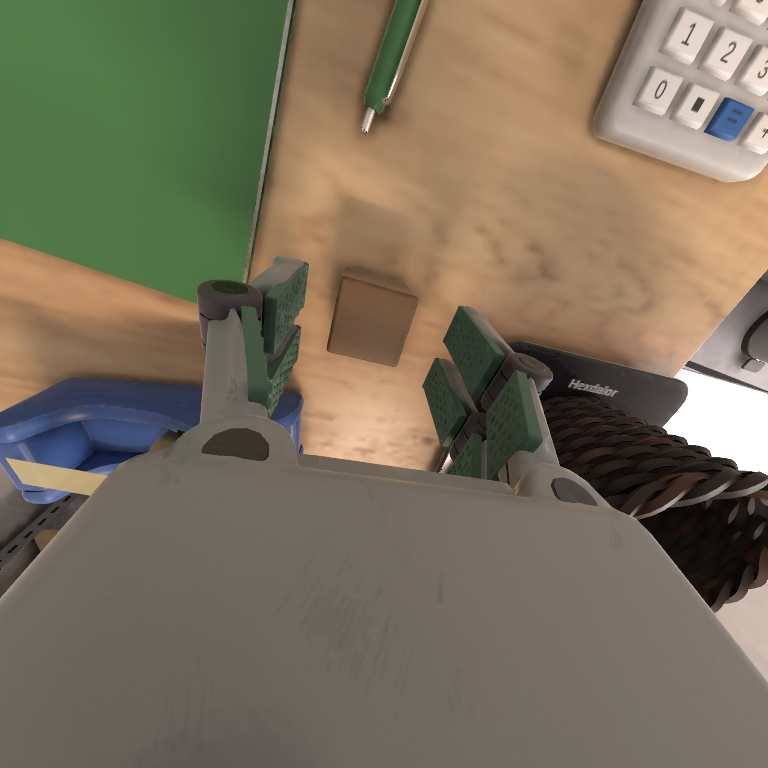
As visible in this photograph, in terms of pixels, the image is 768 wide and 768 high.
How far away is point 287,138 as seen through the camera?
13.4 cm

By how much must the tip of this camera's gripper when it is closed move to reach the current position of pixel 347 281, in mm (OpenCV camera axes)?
(-13, -31, 2)

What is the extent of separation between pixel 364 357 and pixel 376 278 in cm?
4.5

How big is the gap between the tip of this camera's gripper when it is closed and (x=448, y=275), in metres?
0.080

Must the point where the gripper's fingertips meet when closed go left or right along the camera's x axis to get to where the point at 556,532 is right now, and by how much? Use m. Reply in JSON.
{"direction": "right", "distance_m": 0.029}

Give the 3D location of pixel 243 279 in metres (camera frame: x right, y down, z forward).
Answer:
(-0.077, -0.058, 0.152)

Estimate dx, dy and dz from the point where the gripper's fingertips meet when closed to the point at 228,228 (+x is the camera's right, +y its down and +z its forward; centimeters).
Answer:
(-7.4, -6.2, 1.2)

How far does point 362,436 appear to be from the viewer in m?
0.227

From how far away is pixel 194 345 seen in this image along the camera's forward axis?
179 mm

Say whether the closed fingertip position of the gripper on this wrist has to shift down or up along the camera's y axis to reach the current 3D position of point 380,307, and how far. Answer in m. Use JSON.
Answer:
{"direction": "up", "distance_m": 0.021}

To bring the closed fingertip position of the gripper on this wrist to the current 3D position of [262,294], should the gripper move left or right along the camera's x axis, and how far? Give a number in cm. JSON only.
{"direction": "left", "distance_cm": 3.4}

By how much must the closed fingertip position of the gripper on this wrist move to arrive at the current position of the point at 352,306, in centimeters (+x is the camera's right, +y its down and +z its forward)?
(-1.1, -2.1, 0.8)

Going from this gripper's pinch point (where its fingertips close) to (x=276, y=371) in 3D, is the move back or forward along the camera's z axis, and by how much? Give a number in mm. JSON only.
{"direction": "back", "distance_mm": 25}

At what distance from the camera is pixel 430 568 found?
0.101ft

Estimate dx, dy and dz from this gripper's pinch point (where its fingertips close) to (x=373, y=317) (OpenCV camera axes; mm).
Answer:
(-1, -16, 11)

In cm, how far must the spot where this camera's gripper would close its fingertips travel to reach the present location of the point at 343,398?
8.8

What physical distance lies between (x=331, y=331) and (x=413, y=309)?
0.043 meters

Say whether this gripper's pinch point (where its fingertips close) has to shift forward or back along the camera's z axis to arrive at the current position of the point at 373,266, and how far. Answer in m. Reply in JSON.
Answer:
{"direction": "forward", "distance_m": 0.037}

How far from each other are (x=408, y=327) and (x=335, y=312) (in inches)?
1.49

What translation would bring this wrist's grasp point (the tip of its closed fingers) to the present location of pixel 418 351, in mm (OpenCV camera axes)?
(29, -6, 66)
